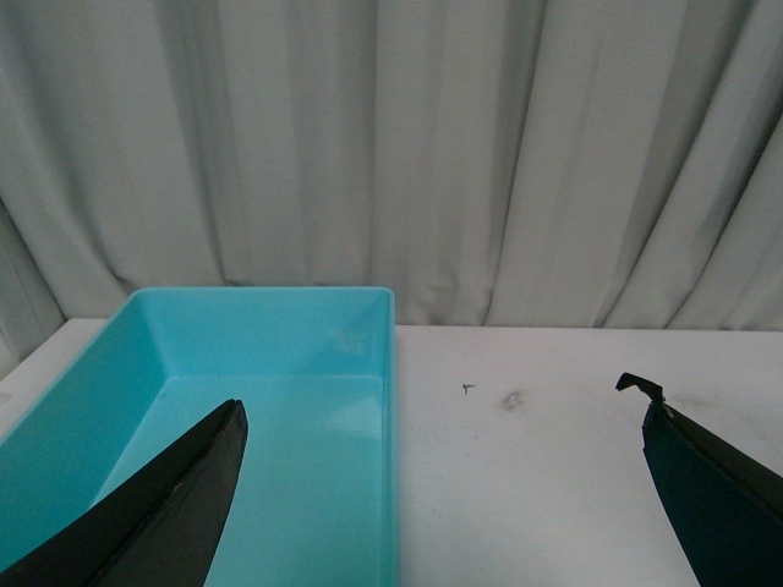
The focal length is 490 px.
Taken left-right from the claw, the teal bin at (306, 354) is located 9.2 cm left.
The teal bin at (306, 354) lies ahead of the gripper tips, along the gripper axis, by 31.7 cm.
